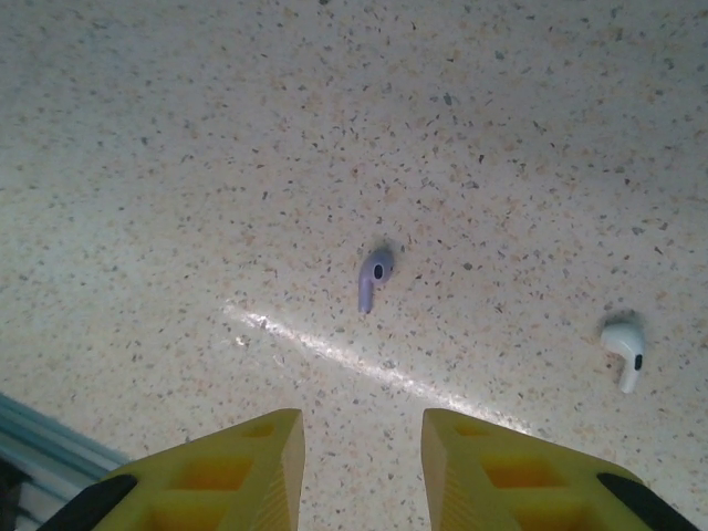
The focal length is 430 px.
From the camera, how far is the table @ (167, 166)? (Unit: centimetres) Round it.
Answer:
23cm
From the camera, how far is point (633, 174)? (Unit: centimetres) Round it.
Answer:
18cm
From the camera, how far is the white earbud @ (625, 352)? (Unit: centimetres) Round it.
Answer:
18cm
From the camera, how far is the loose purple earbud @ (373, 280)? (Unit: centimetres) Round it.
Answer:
20cm
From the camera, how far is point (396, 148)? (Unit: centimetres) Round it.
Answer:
20cm
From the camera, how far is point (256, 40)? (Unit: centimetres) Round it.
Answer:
20cm
